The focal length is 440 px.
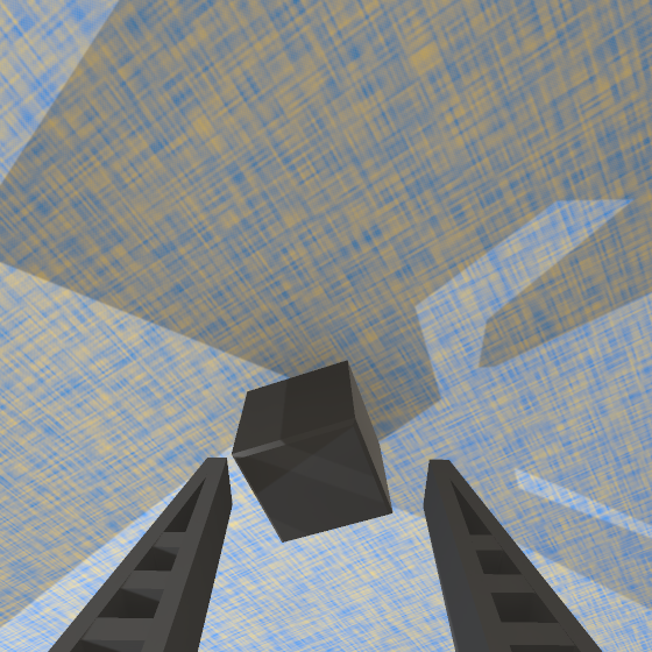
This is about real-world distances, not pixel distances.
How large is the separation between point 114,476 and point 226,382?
0.056 metres

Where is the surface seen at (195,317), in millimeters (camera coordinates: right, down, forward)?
(-37, -2, 124)

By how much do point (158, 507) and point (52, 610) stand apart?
7.7 centimetres

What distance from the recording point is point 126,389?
0.440ft

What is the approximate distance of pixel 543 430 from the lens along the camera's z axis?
14.4 cm

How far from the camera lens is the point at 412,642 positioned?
19.3 cm

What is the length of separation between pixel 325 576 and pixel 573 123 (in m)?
0.173

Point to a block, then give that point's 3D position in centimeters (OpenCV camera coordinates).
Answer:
[312,453], at (-0.3, 3.1, 10.8)

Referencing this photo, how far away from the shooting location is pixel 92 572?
0.555 feet

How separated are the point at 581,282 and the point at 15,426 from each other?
0.579 feet

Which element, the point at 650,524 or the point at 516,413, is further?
the point at 650,524

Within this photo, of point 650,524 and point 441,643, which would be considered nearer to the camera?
point 650,524

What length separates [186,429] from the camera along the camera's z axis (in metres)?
0.141

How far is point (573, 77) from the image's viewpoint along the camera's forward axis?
0.330ft

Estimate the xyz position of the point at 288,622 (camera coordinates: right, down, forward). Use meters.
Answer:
(-0.016, 0.125, 0.185)

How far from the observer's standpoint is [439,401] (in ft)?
0.454

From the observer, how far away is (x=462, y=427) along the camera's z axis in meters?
0.143
